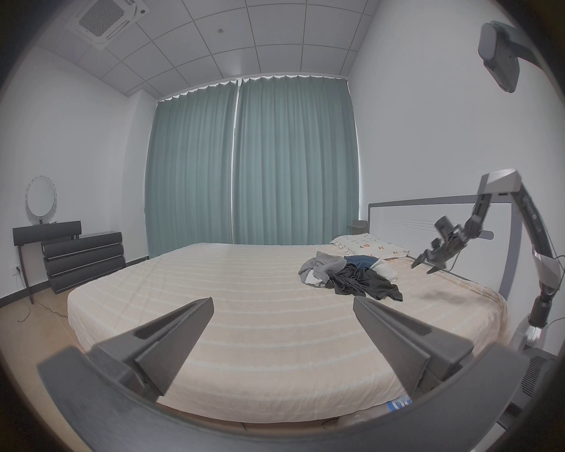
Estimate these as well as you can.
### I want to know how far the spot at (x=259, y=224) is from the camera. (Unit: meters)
2.00 m.

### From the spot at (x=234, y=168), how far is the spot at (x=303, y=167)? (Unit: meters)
0.92 m.

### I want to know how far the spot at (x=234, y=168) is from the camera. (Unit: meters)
1.93 m.

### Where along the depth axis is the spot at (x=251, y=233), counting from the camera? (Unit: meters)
2.01 m.

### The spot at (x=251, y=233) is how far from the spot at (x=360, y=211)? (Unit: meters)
1.48 m.

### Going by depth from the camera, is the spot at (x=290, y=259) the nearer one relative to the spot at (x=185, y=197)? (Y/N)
Y.

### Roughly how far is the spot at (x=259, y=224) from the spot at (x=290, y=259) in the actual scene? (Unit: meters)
0.98 m.

